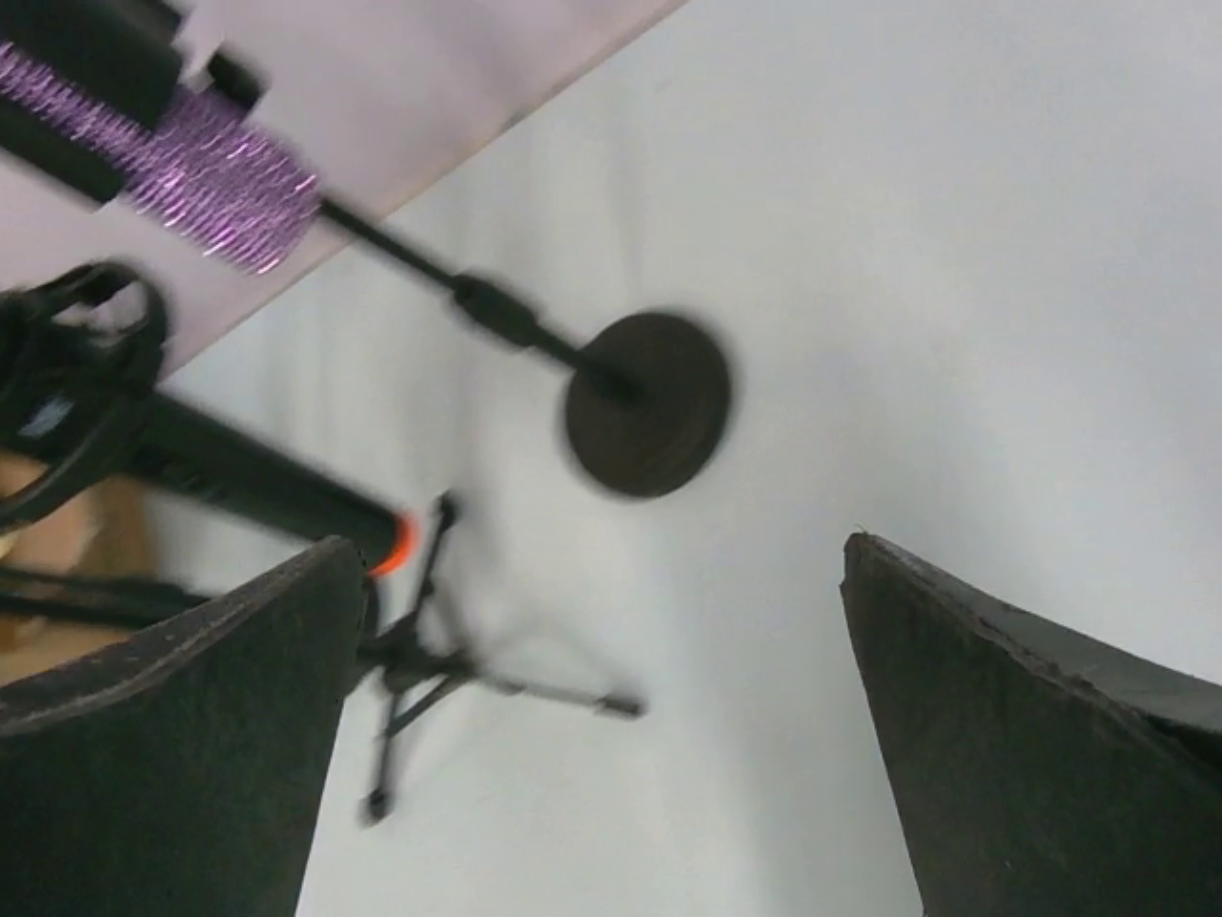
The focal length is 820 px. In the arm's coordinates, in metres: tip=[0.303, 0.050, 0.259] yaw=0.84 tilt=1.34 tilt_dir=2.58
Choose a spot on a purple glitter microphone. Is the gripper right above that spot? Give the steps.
Purple glitter microphone: pixel (218, 180)
Where the gripper would land: (953, 697)
Offset right in the picture ≈ -0.101 m
Offset up in the picture ≈ 0.112 m
Picture right, in the arm's axes = (cos(yaw), sin(yaw)) = (cos(0.84), sin(0.84)) = (0.667, 0.745)
Picture up, in the arm's axes = (-sin(yaw), cos(yaw)) = (-0.745, 0.667)
Move = offset right * picture right + offset up * picture up = -0.101 * (0.667, 0.745) + 0.112 * (-0.745, 0.667) = (-0.151, -0.001) m
Goal = tip + move = (0.303, 0.050) + (-0.151, -0.001) = (0.152, 0.049) m
Distance to move = sqrt((-0.151)^2 + (-0.001)^2) = 0.151 m
Lined up (within 0.02 m)? 0.151 >= 0.02, so no
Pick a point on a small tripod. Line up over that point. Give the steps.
Small tripod: pixel (398, 658)
Where the gripper would land: (953, 697)
Offset right in the picture ≈ -0.252 m
Offset up in the picture ≈ 0.029 m
Picture right, in the arm's axes = (cos(yaw), sin(yaw)) = (cos(0.84), sin(0.84)) = (0.667, 0.745)
Picture up, in the arm's axes = (-sin(yaw), cos(yaw)) = (-0.745, 0.667)
Move = offset right * picture right + offset up * picture up = -0.252 * (0.667, 0.745) + 0.029 * (-0.745, 0.667) = (-0.190, -0.168) m
Goal = tip + move = (0.303, 0.050) + (-0.190, -0.168) = (0.113, -0.118) m
Distance to move = sqrt((-0.190)^2 + (-0.168)^2) = 0.254 m
Lined up before the move (within 0.02 m)? 0.254 >= 0.02, so no
